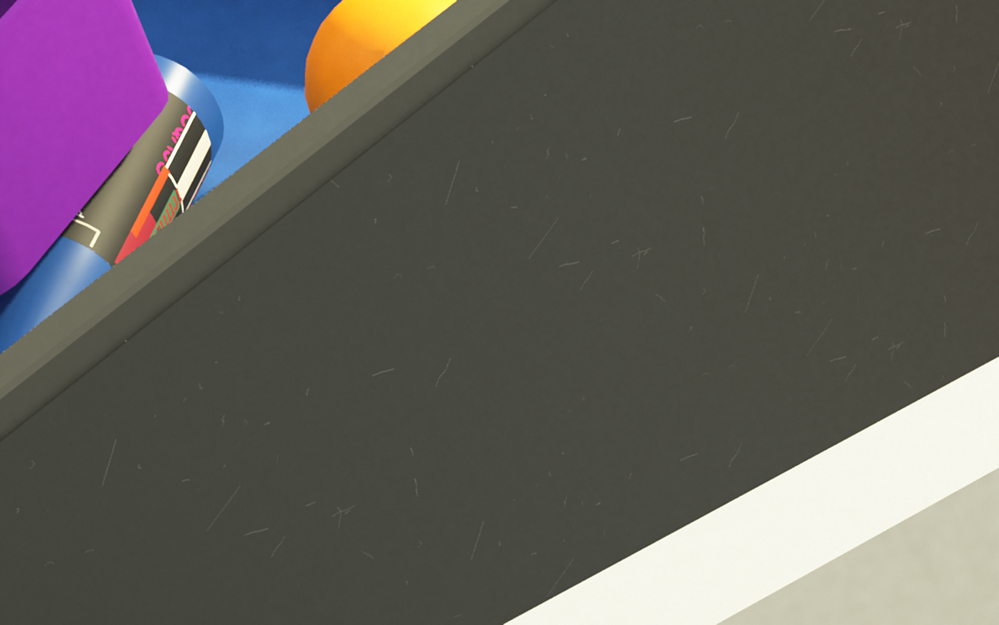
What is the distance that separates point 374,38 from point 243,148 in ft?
0.31

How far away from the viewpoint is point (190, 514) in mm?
717

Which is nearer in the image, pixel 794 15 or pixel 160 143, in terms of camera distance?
pixel 794 15

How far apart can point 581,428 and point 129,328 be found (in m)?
0.17

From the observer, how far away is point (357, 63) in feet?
4.66

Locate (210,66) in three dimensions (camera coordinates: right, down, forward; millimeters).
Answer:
(-112, -95, 1531)

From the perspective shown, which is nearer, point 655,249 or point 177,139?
point 655,249

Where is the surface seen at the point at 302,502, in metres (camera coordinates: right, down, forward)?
(-0.037, 0.036, 0.746)

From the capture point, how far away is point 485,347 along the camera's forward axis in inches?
30.61

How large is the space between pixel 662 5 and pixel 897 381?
18.6 centimetres

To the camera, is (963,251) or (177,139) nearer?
(963,251)

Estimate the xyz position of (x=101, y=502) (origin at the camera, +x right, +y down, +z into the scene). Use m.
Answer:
(-0.070, 0.033, 0.693)

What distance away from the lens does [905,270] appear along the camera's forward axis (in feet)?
3.00

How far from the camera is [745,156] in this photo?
2.729ft

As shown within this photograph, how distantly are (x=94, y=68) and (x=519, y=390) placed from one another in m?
0.60

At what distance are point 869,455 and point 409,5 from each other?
0.81 metres

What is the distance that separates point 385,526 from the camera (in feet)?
2.54

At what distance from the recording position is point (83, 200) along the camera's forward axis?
135.6 centimetres

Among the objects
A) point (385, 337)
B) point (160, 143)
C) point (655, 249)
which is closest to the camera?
point (385, 337)

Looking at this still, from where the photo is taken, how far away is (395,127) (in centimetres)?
72.1

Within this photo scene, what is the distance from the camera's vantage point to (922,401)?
64.7cm

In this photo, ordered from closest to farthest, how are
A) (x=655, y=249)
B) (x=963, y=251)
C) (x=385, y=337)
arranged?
(x=385, y=337) < (x=655, y=249) < (x=963, y=251)

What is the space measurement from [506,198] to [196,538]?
0.306 feet
